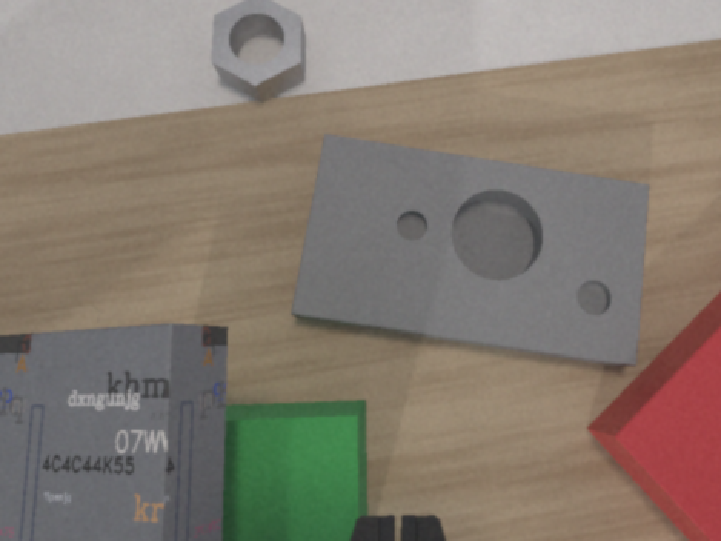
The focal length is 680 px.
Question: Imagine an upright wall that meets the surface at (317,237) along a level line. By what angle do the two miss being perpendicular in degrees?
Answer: 0°

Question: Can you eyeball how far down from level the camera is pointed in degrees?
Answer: 82°

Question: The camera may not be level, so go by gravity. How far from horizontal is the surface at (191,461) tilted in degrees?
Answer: 64°

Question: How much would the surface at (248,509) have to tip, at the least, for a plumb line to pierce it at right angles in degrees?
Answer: 0°

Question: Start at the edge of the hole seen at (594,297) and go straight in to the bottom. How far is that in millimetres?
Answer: 5 mm

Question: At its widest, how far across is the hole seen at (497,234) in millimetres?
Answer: 32 mm

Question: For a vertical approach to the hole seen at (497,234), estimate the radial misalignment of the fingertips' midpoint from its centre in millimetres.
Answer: 78 mm

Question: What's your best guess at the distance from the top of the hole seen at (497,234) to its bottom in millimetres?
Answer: 15 mm

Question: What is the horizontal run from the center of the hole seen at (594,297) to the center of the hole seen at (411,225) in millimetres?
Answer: 68 mm

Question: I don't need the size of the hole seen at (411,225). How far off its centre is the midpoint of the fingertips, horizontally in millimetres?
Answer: 72 mm

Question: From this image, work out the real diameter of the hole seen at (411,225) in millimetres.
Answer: 11 mm

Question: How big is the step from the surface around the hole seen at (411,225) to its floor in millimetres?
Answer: 7 mm

